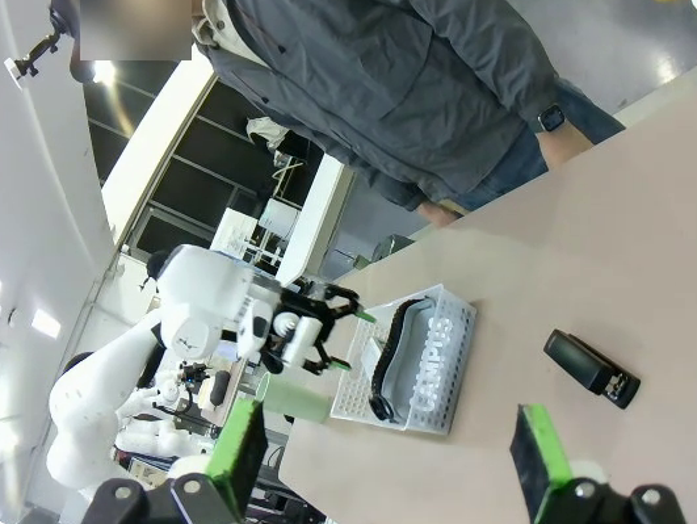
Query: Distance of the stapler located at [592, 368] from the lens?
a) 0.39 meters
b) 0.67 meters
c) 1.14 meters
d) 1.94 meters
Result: a
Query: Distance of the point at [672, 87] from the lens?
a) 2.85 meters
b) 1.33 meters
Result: b
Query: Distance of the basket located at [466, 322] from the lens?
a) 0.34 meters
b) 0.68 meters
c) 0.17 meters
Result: b
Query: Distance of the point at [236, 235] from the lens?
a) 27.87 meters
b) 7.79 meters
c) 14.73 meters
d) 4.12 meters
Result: d
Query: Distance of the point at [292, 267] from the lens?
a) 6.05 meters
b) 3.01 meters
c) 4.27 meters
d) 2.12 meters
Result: d
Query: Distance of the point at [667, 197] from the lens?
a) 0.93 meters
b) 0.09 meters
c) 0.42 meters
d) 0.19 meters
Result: c
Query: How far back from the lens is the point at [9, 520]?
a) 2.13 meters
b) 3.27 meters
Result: b
